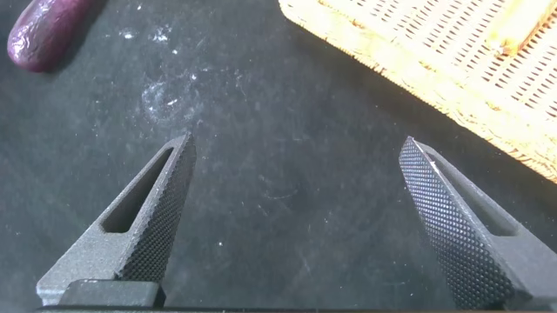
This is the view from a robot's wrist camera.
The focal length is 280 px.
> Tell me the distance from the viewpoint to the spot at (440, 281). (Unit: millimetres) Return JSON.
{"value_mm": 239}
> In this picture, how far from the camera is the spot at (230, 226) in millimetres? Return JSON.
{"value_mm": 281}
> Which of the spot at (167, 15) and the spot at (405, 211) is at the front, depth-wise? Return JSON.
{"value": "spot at (405, 211)"}
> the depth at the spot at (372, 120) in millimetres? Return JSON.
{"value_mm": 264}
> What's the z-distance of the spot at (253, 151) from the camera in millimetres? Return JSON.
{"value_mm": 284}
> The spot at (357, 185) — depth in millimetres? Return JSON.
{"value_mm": 261}
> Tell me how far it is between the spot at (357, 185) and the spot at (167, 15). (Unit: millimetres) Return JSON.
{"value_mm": 280}
